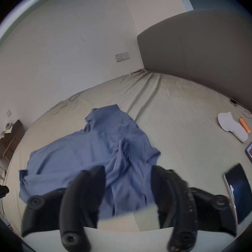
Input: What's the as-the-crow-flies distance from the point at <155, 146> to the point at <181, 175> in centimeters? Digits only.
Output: 10.1
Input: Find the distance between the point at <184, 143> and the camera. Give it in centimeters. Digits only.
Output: 21.2
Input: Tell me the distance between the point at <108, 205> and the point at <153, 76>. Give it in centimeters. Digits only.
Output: 87.1
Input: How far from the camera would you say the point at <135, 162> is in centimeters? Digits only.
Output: 21.3
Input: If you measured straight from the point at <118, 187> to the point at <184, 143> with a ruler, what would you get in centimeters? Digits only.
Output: 19.5
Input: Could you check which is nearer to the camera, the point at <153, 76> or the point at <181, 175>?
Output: point at <181, 175>
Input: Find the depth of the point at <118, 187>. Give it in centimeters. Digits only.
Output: 17.1
